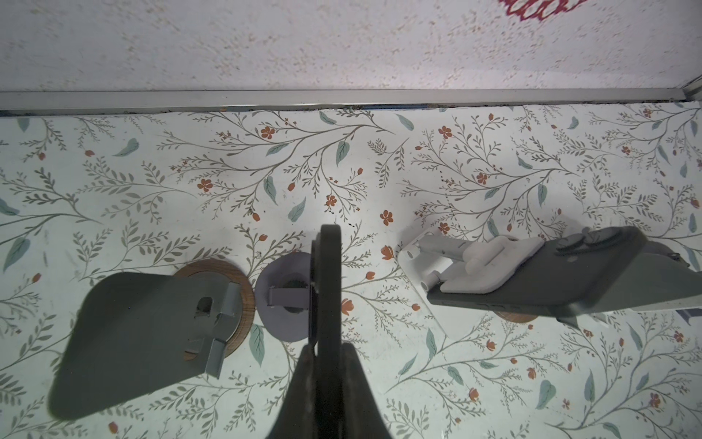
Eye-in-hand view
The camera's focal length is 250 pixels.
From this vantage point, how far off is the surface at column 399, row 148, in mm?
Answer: approx. 321 millimetres
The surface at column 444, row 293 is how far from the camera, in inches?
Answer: approx. 8.8 inches
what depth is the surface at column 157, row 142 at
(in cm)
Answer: approx. 28.0 centimetres
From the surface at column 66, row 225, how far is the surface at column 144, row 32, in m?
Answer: approx. 0.200 metres
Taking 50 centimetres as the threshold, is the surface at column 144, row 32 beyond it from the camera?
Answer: nope
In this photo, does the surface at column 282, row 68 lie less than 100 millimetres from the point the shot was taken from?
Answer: nope
